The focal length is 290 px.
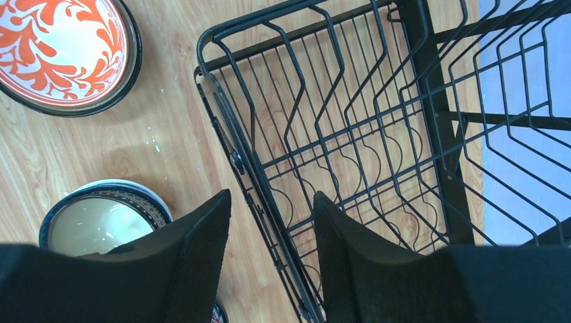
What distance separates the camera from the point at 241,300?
42.5 centimetres

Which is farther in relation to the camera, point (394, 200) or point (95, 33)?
point (394, 200)

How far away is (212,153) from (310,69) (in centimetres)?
16.9

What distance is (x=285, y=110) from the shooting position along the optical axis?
0.385 m

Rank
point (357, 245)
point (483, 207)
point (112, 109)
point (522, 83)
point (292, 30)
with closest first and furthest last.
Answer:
point (357, 245) → point (112, 109) → point (292, 30) → point (522, 83) → point (483, 207)

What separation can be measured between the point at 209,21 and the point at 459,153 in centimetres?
40.4

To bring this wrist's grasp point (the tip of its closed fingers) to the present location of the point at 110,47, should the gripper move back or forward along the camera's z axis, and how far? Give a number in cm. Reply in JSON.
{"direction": "forward", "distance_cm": 12.9}

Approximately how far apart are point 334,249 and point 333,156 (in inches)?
13.54

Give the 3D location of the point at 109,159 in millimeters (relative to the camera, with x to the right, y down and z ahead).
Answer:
(-206, -1, 342)

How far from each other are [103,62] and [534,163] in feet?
1.863

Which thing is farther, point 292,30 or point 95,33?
point 292,30

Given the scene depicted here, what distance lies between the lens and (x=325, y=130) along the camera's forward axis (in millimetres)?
405

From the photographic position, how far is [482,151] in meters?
0.483

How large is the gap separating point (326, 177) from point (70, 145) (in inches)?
12.69

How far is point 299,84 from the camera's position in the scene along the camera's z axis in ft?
1.255

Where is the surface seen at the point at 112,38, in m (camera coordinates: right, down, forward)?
(-0.163, -0.116, 0.274)

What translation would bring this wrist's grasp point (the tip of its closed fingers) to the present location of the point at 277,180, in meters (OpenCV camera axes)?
(-0.001, 0.009, 0.254)

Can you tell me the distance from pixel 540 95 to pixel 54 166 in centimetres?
61.1

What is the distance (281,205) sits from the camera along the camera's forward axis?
411 mm

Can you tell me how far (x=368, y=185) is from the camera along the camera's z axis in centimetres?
43.9

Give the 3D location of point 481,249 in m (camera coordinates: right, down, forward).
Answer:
(0.023, 0.011, 0.034)

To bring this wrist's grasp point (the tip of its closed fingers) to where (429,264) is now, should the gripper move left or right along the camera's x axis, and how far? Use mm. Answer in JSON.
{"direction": "right", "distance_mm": 24}

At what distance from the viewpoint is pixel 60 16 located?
26.5 centimetres

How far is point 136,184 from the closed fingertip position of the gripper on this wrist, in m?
0.209

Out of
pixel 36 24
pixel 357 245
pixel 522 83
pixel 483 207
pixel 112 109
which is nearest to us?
pixel 357 245

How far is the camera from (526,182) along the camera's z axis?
43.6 centimetres

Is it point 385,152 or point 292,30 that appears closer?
point 292,30
